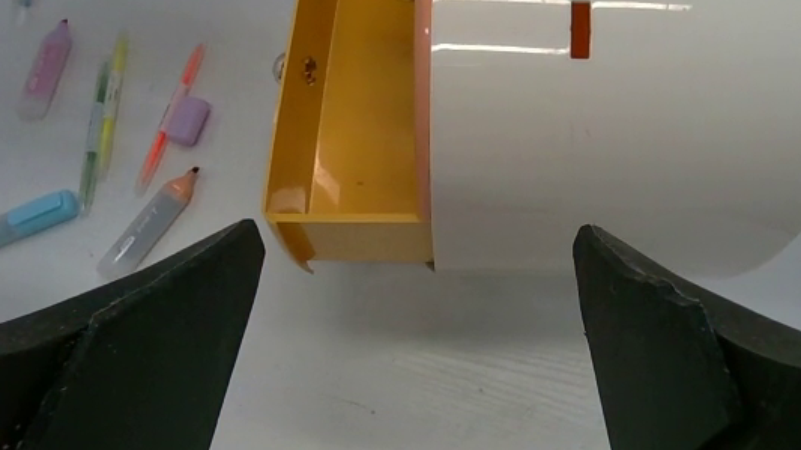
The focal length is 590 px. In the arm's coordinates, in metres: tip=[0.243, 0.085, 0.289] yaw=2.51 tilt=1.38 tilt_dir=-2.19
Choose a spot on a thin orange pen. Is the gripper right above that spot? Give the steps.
Thin orange pen: pixel (158, 148)
Where the gripper would land: (456, 394)
Error right in the image: about -0.245 m
Error up in the image: about 0.190 m
Image right, in the arm's axes = (cos(yaw), sin(yaw)) = (cos(2.51), sin(2.51)) = (-0.807, 0.590)
Image up, in the arm's axes = (-sin(yaw), cos(yaw)) = (-0.590, -0.807)
Move = error right * image right + error up * image up = -0.245 * (-0.807, 0.590) + 0.190 * (-0.590, -0.807) = (0.086, -0.298) m
Goal = tip + move = (0.243, 0.085) + (0.086, -0.298) = (0.329, -0.213) m
Distance to move = sqrt(0.086^2 + (-0.298)^2) = 0.310 m
Lined up (within 0.02 m)? 0.310 >= 0.02, so no
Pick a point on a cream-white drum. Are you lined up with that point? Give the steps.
Cream-white drum: pixel (642, 2)
Where the gripper would land: (456, 394)
Error right in the image: about 0.079 m
Error up in the image: about 0.104 m
Image right, in the arm's axes = (cos(yaw), sin(yaw)) = (cos(2.51), sin(2.51)) = (-0.807, 0.590)
Image up, in the arm's axes = (-sin(yaw), cos(yaw)) = (-0.590, -0.807)
Move = error right * image right + error up * image up = 0.079 * (-0.807, 0.590) + 0.104 * (-0.590, -0.807) = (-0.125, -0.037) m
Goal = tip + move = (0.243, 0.085) + (-0.125, -0.037) = (0.118, 0.048) m
Distance to move = sqrt((-0.125)^2 + (-0.037)^2) = 0.130 m
Lined up (within 0.02 m)? 0.130 >= 0.02, so no
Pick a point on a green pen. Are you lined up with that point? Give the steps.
Green pen: pixel (87, 182)
Where the gripper would land: (456, 394)
Error right in the image: about -0.298 m
Error up in the image: about 0.159 m
Image right, in the arm's axes = (cos(yaw), sin(yaw)) = (cos(2.51), sin(2.51)) = (-0.807, 0.590)
Image up, in the arm's axes = (-sin(yaw), cos(yaw)) = (-0.590, -0.807)
Move = error right * image right + error up * image up = -0.298 * (-0.807, 0.590) + 0.159 * (-0.590, -0.807) = (0.147, -0.304) m
Goal = tip + move = (0.243, 0.085) + (0.147, -0.304) = (0.390, -0.219) m
Distance to move = sqrt(0.147^2 + (-0.304)^2) = 0.338 m
Lined up (within 0.02 m)? 0.338 >= 0.02, so no
